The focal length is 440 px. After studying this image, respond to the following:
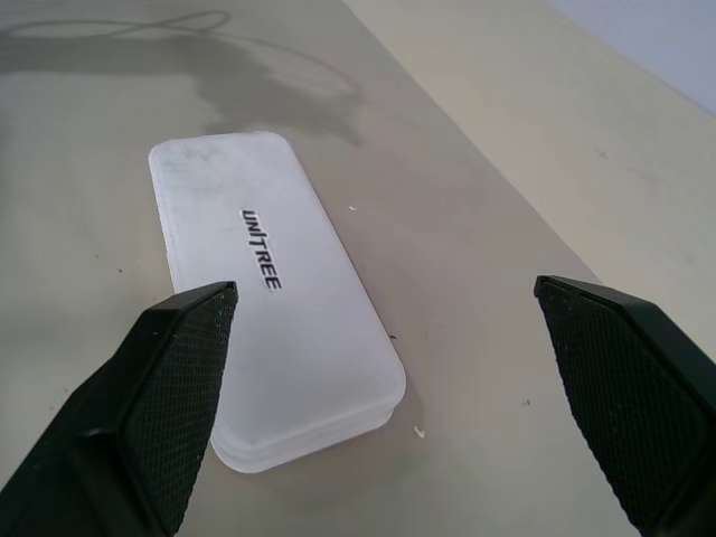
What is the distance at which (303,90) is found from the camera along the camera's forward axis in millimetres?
364

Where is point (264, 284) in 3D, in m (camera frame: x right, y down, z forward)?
(-0.038, 0.008, 0.194)

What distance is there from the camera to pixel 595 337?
0.079 metres

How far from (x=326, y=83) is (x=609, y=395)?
357mm

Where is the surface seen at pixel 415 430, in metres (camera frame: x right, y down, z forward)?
(0.027, 0.070, 0.189)

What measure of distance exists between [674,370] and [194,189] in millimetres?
215

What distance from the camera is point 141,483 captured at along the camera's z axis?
0.196 feet

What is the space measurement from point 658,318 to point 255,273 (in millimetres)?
157

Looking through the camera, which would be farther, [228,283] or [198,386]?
[228,283]

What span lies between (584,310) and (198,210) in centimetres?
18.4

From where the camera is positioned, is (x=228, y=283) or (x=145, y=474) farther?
(x=228, y=283)

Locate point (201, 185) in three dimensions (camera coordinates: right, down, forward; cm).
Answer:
(-7.8, -4.3, 22.9)

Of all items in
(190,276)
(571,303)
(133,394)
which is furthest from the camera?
(190,276)

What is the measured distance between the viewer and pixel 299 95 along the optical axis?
1.169 feet

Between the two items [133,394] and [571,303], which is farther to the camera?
[571,303]

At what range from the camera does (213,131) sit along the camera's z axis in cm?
30.6

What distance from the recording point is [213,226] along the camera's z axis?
212 mm

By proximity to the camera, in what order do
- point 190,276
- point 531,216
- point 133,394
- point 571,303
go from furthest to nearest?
point 531,216, point 190,276, point 571,303, point 133,394

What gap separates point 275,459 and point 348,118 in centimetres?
26.6

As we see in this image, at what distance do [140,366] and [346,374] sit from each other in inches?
4.64

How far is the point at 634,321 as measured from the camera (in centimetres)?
7.1

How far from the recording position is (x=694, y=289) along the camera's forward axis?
0.994 ft

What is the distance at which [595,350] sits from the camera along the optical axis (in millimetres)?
79
